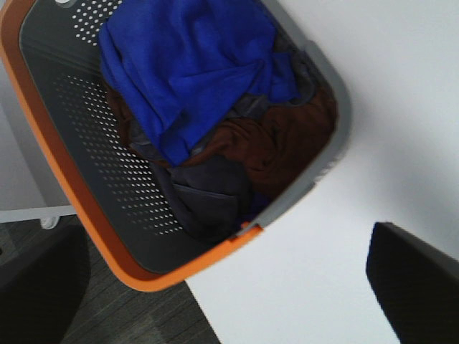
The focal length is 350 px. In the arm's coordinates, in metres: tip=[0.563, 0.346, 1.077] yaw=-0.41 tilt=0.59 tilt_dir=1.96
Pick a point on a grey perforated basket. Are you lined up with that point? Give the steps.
Grey perforated basket: pixel (107, 180)
Where the gripper would land: (344, 194)
Error right in the picture: about -0.242 m
Error up in the picture: about 0.013 m
Picture right, in the arm's axes = (cos(yaw), sin(yaw)) = (cos(-0.41), sin(-0.41)) = (0.917, -0.399)
Picture up, in the arm's axes = (-sin(yaw), cos(yaw)) = (0.399, 0.917)
Move = error right * picture right + error up * picture up = -0.242 * (0.917, -0.399) + 0.013 * (0.399, 0.917) = (-0.217, 0.108) m
Goal = tip + move = (0.563, 0.346) + (-0.217, 0.108) = (0.346, 0.454) m
Distance to move = sqrt((-0.217)^2 + 0.108^2) = 0.242 m
Lined up (within 0.02 m)? 0.242 >= 0.02, so no
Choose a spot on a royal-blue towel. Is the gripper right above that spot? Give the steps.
Royal-blue towel: pixel (191, 68)
Where the gripper would land: (344, 194)
Error right in the picture: about -0.184 m
Error up in the picture: about 0.159 m
Picture right, in the arm's axes = (cos(yaw), sin(yaw)) = (cos(-0.41), sin(-0.41)) = (0.917, -0.399)
Picture up, in the arm's axes = (-sin(yaw), cos(yaw)) = (0.399, 0.917)
Move = error right * picture right + error up * picture up = -0.184 * (0.917, -0.399) + 0.159 * (0.399, 0.917) = (-0.105, 0.219) m
Goal = tip + move = (0.563, 0.346) + (-0.105, 0.219) = (0.458, 0.565) m
Distance to move = sqrt((-0.105)^2 + 0.219^2) = 0.243 m
Lined up (within 0.02 m)? 0.243 >= 0.02, so no
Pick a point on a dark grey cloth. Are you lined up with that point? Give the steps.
Dark grey cloth: pixel (208, 189)
Where the gripper would land: (344, 194)
Error right in the picture: about -0.149 m
Error up in the picture: about 0.003 m
Picture right, in the arm's axes = (cos(yaw), sin(yaw)) = (cos(-0.41), sin(-0.41)) = (0.917, -0.399)
Picture up, in the arm's axes = (-sin(yaw), cos(yaw)) = (0.399, 0.917)
Move = error right * picture right + error up * picture up = -0.149 * (0.917, -0.399) + 0.003 * (0.399, 0.917) = (-0.135, 0.062) m
Goal = tip + move = (0.563, 0.346) + (-0.135, 0.062) = (0.428, 0.408) m
Distance to move = sqrt((-0.135)^2 + 0.062^2) = 0.149 m
Lined up (within 0.02 m)? 0.149 >= 0.02, so no
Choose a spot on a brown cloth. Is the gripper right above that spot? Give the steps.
Brown cloth: pixel (276, 143)
Where the gripper would land: (344, 194)
Error right in the picture: about -0.074 m
Error up in the picture: about 0.060 m
Picture right, in the arm's axes = (cos(yaw), sin(yaw)) = (cos(-0.41), sin(-0.41)) = (0.917, -0.399)
Picture up, in the arm's axes = (-sin(yaw), cos(yaw)) = (0.399, 0.917)
Move = error right * picture right + error up * picture up = -0.074 * (0.917, -0.399) + 0.060 * (0.399, 0.917) = (-0.044, 0.085) m
Goal = tip + move = (0.563, 0.346) + (-0.044, 0.085) = (0.519, 0.431) m
Distance to move = sqrt((-0.044)^2 + 0.085^2) = 0.096 m
Lined up (within 0.02 m)? 0.096 >= 0.02, so no
